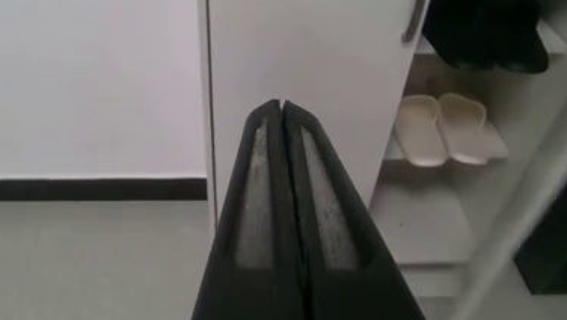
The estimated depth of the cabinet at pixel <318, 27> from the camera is 53.4 centimeters.
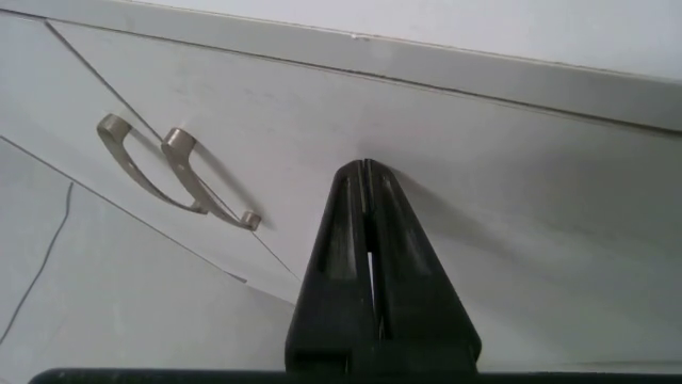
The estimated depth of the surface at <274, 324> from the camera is 81.2 centimeters.
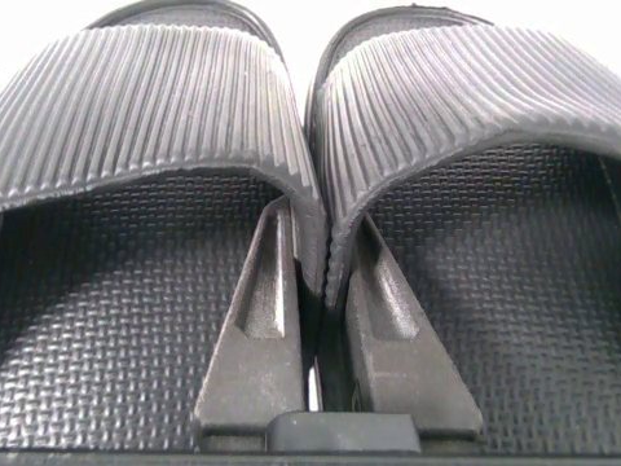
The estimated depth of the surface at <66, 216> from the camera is 16.0 centimeters.
